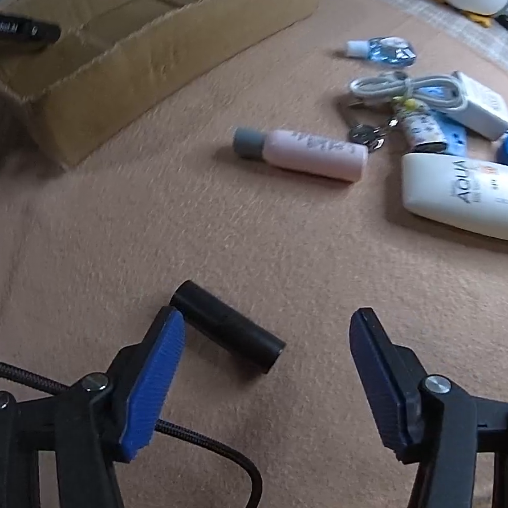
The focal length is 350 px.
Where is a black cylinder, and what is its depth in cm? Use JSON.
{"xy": [230, 326], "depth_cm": 13.9}
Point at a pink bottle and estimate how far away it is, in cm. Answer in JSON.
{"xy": [301, 153], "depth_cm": 18.0}
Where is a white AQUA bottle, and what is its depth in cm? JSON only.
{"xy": [498, 198], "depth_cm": 16.3}
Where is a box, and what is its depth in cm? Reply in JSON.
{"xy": [173, 16], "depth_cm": 16.1}
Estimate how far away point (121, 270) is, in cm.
16.5
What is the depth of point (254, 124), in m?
0.21
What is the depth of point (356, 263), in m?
0.17
